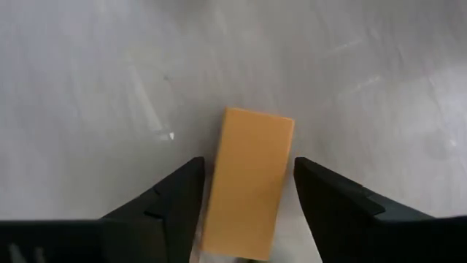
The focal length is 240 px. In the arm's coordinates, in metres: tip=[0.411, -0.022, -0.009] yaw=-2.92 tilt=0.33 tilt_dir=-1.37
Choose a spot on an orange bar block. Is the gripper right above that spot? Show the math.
Orange bar block: pixel (249, 186)
Where the gripper would land: (255, 171)
Error right in the picture ≈ -0.005 m
Error up in the picture ≈ -0.003 m
Picture right, in the arm's axes = (cos(yaw), sin(yaw)) = (cos(-2.92), sin(-2.92)) = (-0.976, -0.220)
Picture up, in the arm's axes = (-sin(yaw), cos(yaw)) = (0.220, -0.976)
Move = error right × picture right + error up × picture up = -0.005 × (-0.976, -0.220) + (-0.003) × (0.220, -0.976) = (0.004, 0.004) m
Target = tip + move = (0.411, -0.022) + (0.004, 0.004) = (0.415, -0.018) m
Length of the move = √(0.004² + 0.004²) = 0.006 m
Lined up (within 0.02 m)? 0.006 < 0.02, so yes
